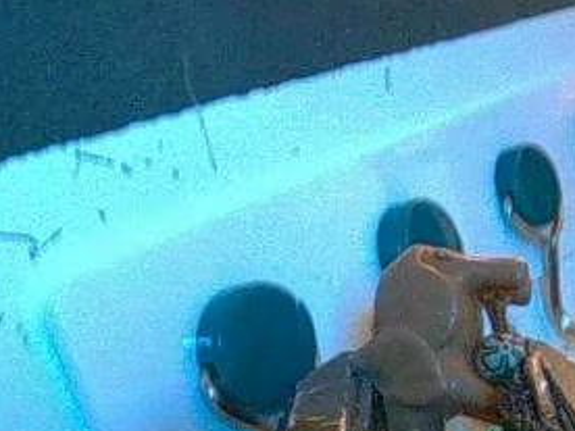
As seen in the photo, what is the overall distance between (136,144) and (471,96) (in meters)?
0.081

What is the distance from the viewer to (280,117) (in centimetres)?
13.4

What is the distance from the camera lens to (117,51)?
0.117 meters

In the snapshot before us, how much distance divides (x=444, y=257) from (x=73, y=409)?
4.9cm

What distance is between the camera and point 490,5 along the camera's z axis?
184mm

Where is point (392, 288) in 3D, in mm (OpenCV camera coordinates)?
(14, 9, 108)

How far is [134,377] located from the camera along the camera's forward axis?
108 mm

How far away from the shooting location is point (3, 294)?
10.0 centimetres

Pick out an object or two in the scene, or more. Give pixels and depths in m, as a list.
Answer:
- keys [436,332]: 0.102 m
- hook rack [126,417]: 0.106 m

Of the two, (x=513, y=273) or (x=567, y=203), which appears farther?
(x=567, y=203)

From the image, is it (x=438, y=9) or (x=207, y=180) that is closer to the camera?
(x=207, y=180)

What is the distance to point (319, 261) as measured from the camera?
5.22 inches

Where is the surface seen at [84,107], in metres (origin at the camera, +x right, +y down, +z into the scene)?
(-0.026, -0.014, 0.112)

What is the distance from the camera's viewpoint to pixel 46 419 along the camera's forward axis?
0.100m

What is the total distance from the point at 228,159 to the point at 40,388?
4.3 centimetres

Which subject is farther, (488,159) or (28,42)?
(488,159)

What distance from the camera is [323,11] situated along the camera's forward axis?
14.7cm

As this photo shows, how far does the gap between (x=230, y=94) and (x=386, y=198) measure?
0.113ft
